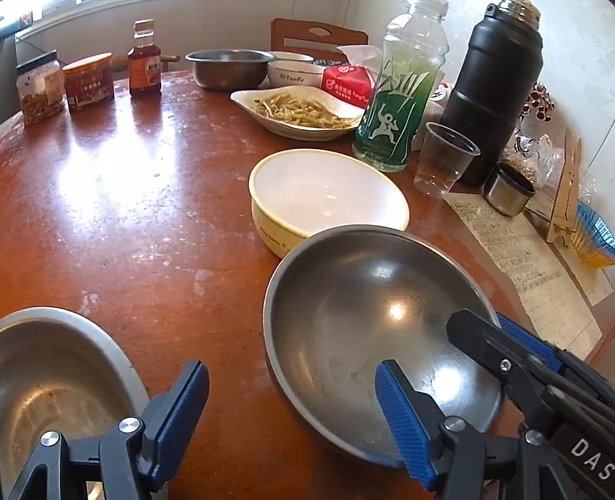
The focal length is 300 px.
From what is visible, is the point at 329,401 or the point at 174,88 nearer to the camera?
the point at 329,401

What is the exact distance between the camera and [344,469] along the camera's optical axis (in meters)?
0.121

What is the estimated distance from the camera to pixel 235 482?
107 millimetres

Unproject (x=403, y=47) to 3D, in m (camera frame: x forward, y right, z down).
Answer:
(0.234, 0.096, -0.206)

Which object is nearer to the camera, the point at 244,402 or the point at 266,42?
the point at 244,402

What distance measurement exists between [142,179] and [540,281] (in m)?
0.447

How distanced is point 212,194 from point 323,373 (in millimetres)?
189

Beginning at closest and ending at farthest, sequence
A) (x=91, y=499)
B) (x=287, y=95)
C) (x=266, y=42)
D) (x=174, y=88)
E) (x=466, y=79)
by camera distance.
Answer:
(x=91, y=499)
(x=466, y=79)
(x=287, y=95)
(x=174, y=88)
(x=266, y=42)

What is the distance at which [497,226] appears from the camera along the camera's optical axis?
0.319 m

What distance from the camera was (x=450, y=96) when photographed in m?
0.333

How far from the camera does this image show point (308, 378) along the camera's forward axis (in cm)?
11.8

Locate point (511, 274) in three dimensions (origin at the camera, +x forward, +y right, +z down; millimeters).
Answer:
(260, 218, 19)

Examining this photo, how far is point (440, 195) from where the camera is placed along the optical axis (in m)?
0.322

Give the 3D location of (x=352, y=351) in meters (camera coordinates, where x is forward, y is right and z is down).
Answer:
(0.137, 0.022, 0.049)

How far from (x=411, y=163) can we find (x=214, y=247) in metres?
0.286

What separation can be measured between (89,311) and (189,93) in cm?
44.8

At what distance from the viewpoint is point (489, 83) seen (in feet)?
0.894

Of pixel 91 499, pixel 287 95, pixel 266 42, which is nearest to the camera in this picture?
pixel 91 499

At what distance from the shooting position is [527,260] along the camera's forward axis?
28.7 centimetres

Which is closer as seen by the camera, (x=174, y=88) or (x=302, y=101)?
(x=302, y=101)

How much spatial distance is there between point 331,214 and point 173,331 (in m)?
0.149

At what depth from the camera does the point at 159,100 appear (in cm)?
41.9

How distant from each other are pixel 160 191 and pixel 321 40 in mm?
1165
